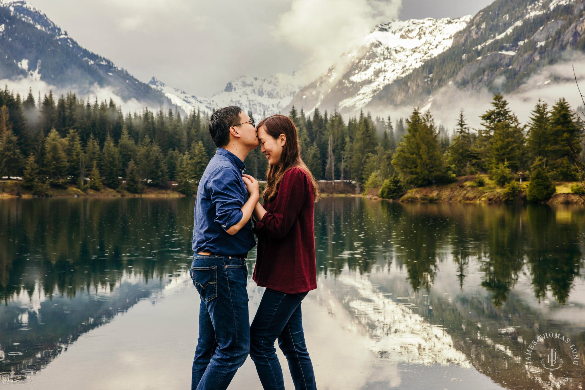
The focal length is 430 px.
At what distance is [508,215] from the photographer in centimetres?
2642

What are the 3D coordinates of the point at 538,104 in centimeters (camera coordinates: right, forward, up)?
(2505, 4397, 919)

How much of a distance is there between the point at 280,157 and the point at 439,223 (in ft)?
65.9

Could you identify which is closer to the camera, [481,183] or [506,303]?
[506,303]

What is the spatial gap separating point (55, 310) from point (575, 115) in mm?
65874

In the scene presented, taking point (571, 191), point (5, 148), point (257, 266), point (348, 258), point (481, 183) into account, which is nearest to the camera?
point (257, 266)

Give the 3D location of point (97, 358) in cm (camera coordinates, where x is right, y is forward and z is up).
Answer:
(-213, 471, -178)

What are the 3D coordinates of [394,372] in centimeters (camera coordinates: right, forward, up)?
(101, 429, -177)

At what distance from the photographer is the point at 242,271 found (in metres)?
2.98

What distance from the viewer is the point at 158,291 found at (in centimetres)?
805

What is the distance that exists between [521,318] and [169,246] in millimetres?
10792

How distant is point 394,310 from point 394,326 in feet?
2.85

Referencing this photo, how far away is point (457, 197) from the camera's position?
47812mm

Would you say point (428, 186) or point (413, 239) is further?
point (428, 186)

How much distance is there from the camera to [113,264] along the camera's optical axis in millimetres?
10867

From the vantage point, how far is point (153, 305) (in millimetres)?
7051

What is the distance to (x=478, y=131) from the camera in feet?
163

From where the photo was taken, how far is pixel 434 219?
24.5 meters

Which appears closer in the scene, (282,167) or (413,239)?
(282,167)

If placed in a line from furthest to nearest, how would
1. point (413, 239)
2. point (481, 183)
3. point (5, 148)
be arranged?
point (5, 148) > point (481, 183) > point (413, 239)

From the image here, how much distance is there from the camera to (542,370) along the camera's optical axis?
14.2 ft

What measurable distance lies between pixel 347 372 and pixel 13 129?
86.6m

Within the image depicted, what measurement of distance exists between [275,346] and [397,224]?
1735 centimetres
